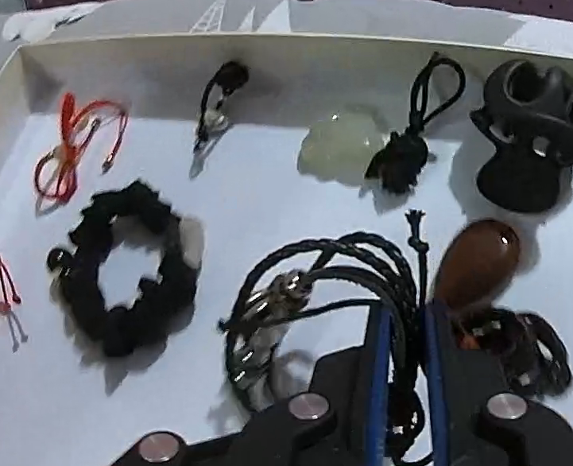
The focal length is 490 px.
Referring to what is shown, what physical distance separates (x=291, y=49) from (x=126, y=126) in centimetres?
9.4

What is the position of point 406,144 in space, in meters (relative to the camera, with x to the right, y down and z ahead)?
(0.044, -0.033, 0.174)

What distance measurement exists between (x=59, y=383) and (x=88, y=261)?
0.053 m

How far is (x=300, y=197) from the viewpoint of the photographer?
19.1 cm

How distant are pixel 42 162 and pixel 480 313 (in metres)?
0.203

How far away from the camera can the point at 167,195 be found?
207 mm

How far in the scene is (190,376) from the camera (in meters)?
0.172

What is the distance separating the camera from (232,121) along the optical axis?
21.4 cm

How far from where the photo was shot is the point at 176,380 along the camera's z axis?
172 millimetres

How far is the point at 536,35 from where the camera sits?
200mm

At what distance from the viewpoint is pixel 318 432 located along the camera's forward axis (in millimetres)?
76

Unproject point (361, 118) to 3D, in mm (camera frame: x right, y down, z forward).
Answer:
(29, -46, 190)

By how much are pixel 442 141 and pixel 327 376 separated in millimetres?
125

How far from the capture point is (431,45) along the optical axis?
16.8cm

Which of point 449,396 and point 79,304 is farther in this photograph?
point 79,304

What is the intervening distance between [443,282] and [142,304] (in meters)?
0.106

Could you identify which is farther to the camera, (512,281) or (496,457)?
(512,281)

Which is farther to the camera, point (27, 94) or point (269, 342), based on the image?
point (27, 94)

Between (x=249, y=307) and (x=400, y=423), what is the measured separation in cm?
5.3

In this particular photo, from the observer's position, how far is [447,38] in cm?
21.1

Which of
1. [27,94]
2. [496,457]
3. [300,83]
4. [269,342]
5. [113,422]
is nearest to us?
[496,457]

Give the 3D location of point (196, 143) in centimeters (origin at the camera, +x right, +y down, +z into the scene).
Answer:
(-4.0, -3.8, 21.2)

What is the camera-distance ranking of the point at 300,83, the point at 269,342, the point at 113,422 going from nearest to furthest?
the point at 269,342 → the point at 113,422 → the point at 300,83
